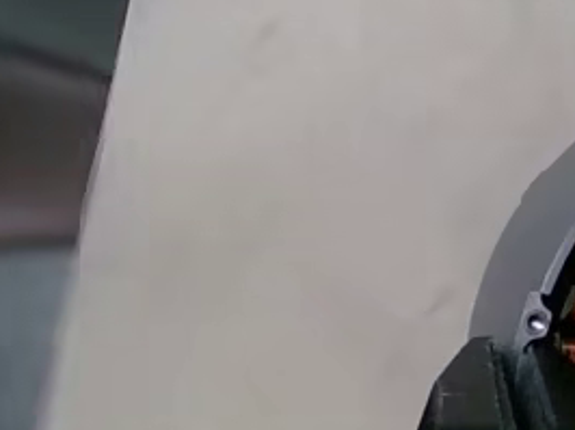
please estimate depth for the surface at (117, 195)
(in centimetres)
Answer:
Approx. 15.1 cm.
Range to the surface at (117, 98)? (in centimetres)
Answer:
Approx. 15.5 cm.
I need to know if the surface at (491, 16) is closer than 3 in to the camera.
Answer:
No.
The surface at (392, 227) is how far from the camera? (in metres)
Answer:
Approx. 0.148 m.
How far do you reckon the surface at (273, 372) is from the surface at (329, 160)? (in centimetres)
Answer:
Approx. 3.8 cm.
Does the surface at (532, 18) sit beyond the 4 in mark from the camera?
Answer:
Yes.
